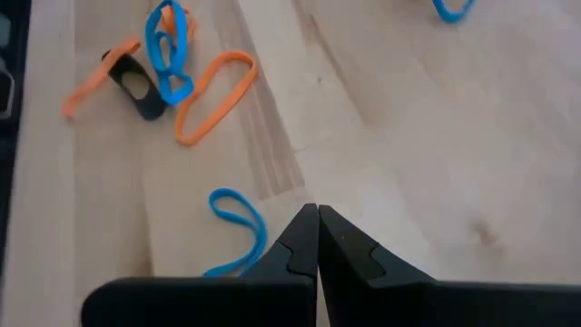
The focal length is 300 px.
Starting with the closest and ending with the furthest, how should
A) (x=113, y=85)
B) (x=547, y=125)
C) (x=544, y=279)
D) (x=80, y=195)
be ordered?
1. (x=544, y=279)
2. (x=547, y=125)
3. (x=80, y=195)
4. (x=113, y=85)

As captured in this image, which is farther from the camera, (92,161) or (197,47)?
(197,47)

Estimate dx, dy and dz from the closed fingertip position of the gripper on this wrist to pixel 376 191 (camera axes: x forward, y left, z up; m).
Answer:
(0.048, -0.034, 0.004)

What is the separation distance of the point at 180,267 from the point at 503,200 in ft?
0.555

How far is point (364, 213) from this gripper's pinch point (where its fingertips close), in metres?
0.052

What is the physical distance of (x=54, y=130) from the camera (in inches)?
8.22

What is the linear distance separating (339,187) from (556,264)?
0.103m

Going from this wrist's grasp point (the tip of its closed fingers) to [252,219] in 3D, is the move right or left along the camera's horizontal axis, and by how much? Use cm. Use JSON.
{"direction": "left", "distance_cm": 3.2}

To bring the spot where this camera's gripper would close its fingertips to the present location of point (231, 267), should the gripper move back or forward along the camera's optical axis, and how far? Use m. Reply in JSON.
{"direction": "forward", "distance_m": 0.043}

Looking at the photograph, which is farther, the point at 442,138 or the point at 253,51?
the point at 253,51

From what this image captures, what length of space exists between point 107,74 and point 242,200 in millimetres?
131

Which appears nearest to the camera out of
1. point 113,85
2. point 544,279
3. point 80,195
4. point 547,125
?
point 544,279

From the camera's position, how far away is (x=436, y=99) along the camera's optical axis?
173mm

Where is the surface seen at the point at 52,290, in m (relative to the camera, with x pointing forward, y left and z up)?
(0.163, 0.134, -0.070)

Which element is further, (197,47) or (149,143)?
(197,47)

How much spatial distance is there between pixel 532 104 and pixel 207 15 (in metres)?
0.228

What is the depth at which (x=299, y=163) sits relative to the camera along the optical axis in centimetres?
17.0

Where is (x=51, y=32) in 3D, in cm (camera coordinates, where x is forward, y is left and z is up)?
(25.4, 21.0, 11.5)

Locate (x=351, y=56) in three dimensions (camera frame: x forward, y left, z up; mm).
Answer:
(194, -39, 71)

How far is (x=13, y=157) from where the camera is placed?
20.5 centimetres

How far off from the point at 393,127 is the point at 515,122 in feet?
0.212

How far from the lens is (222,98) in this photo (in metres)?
0.197

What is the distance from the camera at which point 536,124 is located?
0.517ft

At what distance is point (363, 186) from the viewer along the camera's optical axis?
159 millimetres

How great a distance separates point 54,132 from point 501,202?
283 mm

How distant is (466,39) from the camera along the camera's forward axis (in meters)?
0.186

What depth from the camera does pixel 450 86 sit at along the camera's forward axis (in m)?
0.174
